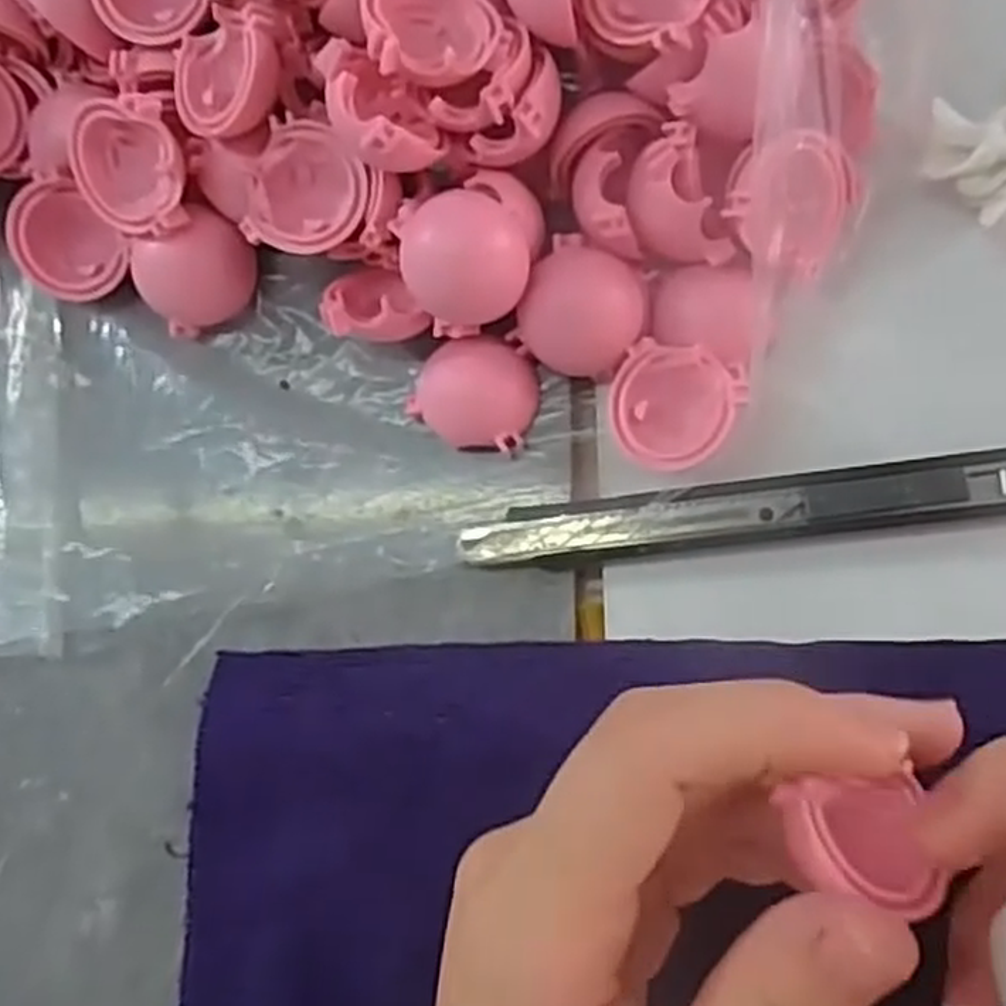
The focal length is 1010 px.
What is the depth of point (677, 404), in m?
0.231
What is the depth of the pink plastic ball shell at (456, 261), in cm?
23.2
